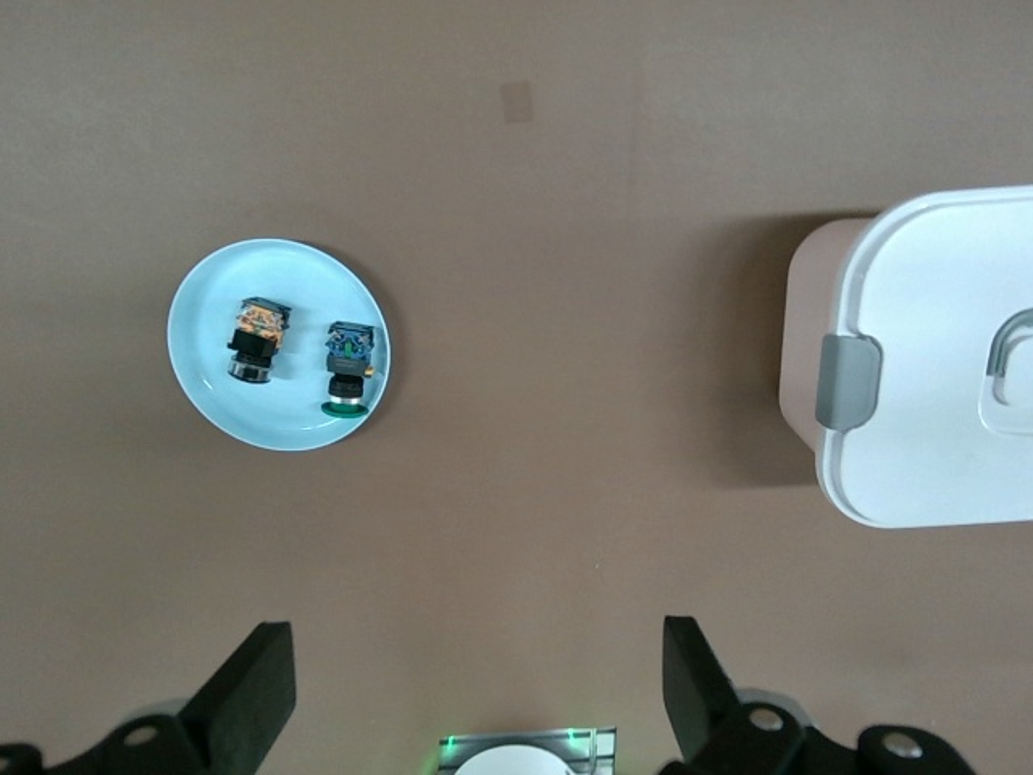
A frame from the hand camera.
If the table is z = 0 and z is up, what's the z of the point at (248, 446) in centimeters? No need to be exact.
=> 0 centimeters
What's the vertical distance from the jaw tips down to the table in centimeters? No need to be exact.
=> 40 centimeters
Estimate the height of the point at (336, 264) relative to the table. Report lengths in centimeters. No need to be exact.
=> 2 centimeters
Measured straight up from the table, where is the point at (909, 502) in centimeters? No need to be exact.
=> 15 centimeters
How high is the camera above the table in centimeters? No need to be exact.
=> 53 centimeters
